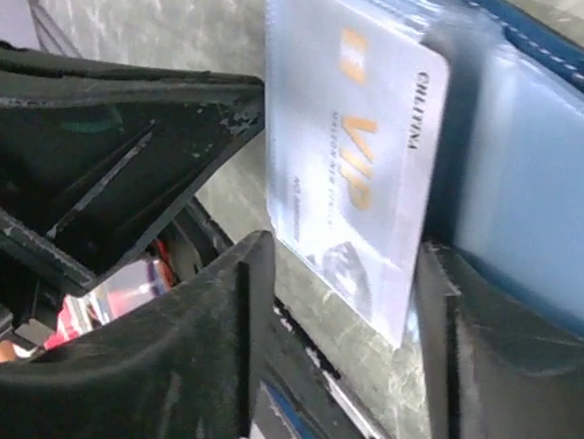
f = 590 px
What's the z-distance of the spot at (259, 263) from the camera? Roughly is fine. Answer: From the viewpoint of this photo, the spot at (259, 263) is 14 cm away.
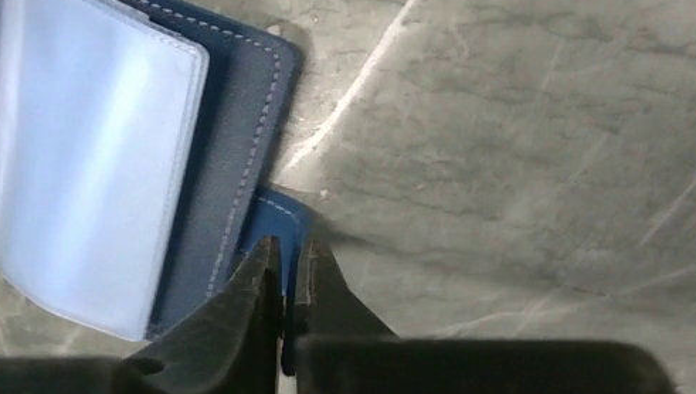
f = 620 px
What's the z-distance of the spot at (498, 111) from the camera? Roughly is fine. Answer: From the viewpoint of this photo, the spot at (498, 111) is 14 cm away.
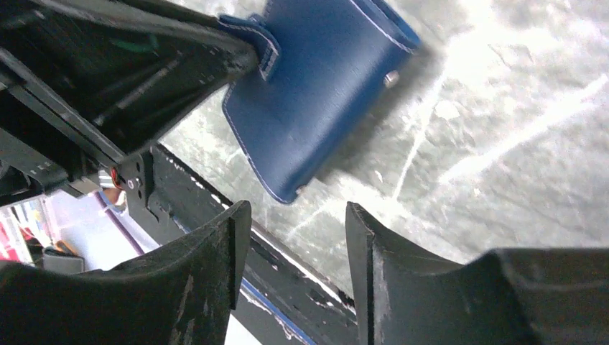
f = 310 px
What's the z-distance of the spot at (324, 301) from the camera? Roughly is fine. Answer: From the viewpoint of this photo, the spot at (324, 301) is 22 cm away.
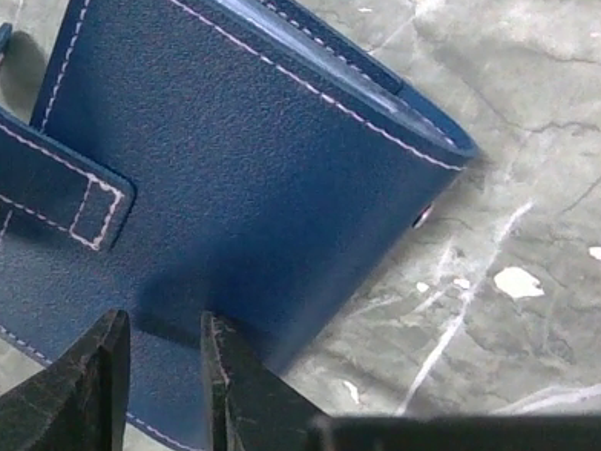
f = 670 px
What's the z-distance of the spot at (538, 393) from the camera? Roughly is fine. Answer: From the viewpoint of this photo, the spot at (538, 393) is 14 cm away.
